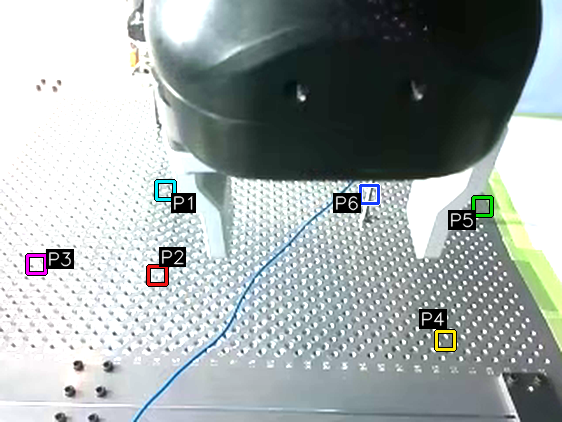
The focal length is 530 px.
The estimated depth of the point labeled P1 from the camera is 80.0 centimeters.
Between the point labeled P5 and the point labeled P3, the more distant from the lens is the point labeled P5.
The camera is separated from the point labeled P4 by 60.8 centimeters.
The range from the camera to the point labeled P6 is 75.3 centimeters.
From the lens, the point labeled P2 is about 65.6 centimeters away.
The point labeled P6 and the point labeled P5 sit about 20.1 centimeters from each other.
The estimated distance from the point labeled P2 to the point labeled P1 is 18.2 centimeters.
